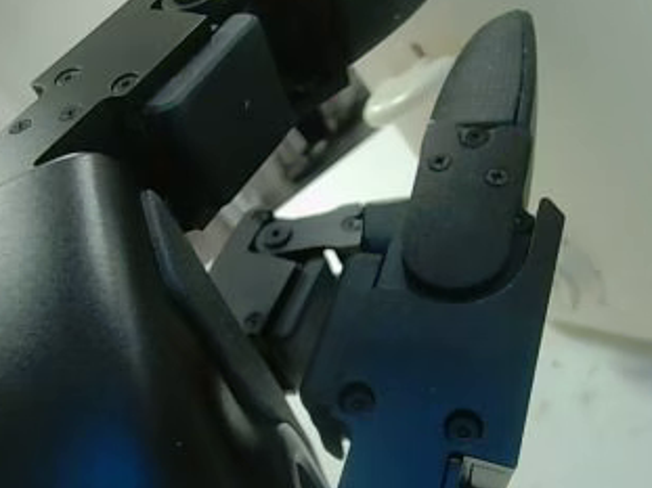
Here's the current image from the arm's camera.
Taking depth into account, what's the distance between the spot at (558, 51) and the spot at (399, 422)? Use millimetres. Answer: 133 mm
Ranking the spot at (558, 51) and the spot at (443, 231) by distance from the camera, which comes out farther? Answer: The spot at (558, 51)
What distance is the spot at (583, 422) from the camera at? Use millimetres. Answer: 215 mm
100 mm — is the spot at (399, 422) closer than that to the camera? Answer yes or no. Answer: Yes
